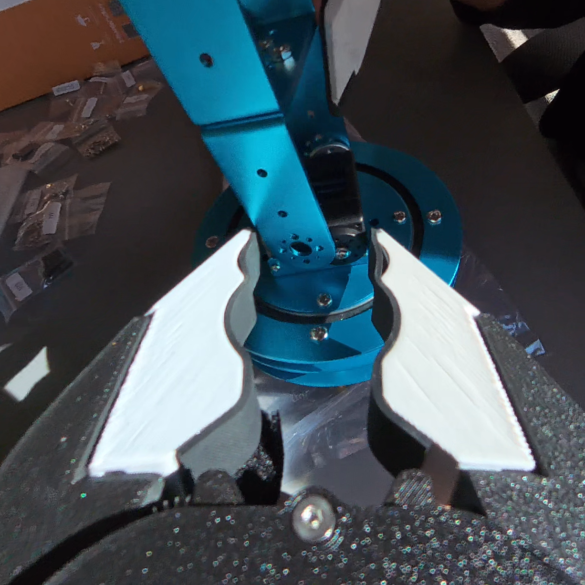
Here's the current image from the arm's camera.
the orange cardboard box at pixel x=9, y=59 depth from viewpoint	43 centimeters.
z offset the spot at x=23, y=376 from the spot at x=252, y=266	14 centimeters.
depth to the spot at x=21, y=150	41 centimeters.
distance camera to the spot at x=163, y=216	31 centimeters.
